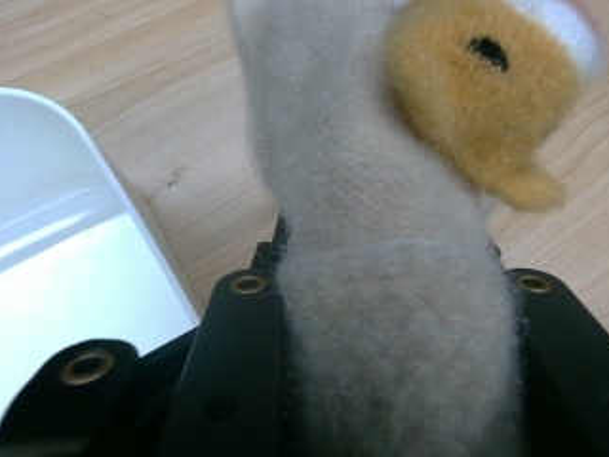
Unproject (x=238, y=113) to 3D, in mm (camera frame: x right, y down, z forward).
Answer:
(-42, -74, 271)

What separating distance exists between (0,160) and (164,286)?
0.326 ft

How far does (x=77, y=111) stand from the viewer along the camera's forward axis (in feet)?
0.88

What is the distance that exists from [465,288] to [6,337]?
10.33 inches

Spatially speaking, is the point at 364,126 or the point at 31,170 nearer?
the point at 364,126

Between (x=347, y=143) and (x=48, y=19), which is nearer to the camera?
(x=347, y=143)

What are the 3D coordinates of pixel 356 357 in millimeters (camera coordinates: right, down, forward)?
(8, 21, 66)

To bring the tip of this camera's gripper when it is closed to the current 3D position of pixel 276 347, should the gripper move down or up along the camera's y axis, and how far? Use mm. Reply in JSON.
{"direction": "down", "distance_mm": 17}

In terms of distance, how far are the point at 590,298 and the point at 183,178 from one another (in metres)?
0.28

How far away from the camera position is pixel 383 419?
60 millimetres

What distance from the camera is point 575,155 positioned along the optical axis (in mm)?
277

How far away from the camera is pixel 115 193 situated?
25.7 centimetres

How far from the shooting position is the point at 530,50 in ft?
0.24

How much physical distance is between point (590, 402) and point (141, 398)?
6.5 centimetres

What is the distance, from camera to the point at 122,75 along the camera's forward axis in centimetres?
27.3

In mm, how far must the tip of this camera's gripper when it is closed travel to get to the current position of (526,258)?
199

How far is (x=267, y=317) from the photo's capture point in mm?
74

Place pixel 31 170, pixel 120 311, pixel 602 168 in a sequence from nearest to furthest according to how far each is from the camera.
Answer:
pixel 31 170 < pixel 120 311 < pixel 602 168

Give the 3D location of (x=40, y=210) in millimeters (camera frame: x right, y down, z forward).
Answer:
(-153, -11, 254)

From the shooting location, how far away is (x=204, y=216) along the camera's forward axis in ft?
0.85

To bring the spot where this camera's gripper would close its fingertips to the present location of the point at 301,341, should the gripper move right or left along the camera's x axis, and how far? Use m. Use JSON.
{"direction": "left", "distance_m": 0.020}

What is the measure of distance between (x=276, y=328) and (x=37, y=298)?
228 mm

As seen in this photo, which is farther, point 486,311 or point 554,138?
point 554,138

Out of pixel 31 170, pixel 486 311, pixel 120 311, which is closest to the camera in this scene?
pixel 486 311

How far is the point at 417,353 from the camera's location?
62 millimetres

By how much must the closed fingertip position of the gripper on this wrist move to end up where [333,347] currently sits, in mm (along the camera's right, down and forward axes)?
(-15, 18, -42)
